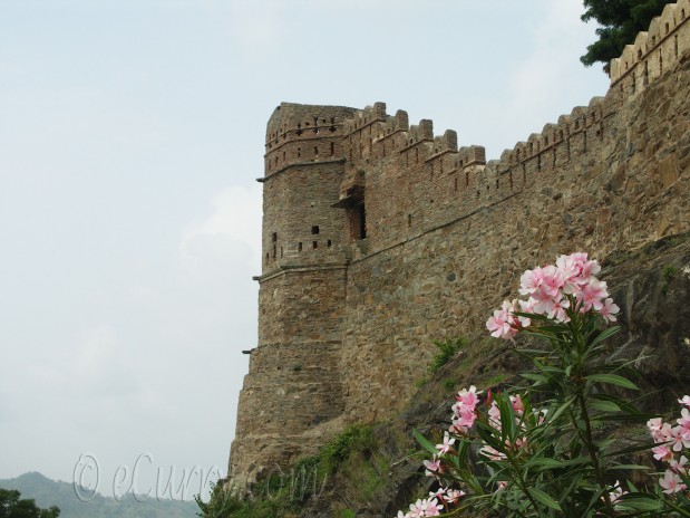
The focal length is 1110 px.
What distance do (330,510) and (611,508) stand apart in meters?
15.2

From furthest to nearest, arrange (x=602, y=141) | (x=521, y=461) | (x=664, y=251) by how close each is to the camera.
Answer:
(x=602, y=141)
(x=664, y=251)
(x=521, y=461)

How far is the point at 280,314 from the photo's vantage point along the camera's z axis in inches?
1054

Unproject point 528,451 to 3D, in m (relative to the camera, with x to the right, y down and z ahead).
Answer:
(1.28, 1.34, 7.73)

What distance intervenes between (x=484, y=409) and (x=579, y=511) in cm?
651

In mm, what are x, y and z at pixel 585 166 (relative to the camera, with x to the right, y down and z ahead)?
(4495, -1717, 20769)

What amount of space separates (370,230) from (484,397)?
10598mm

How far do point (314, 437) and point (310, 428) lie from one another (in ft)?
0.98

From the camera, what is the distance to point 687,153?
1636 centimetres

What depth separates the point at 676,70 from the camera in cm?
1700

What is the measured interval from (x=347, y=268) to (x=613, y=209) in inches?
357

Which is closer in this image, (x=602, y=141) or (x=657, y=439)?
(x=657, y=439)

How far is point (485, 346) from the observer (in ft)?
68.1

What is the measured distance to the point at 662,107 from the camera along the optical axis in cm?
1730

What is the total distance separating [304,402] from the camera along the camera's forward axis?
84.8 feet

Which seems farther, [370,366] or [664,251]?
[370,366]

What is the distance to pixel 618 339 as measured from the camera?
14.8 meters

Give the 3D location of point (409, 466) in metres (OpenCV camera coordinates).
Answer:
(1.11, 3.56, 19.17)

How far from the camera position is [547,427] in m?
7.37

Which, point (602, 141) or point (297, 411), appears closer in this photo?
point (602, 141)

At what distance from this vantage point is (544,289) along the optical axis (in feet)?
21.9

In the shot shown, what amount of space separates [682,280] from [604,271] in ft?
9.88

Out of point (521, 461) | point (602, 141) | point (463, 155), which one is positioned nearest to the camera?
point (521, 461)
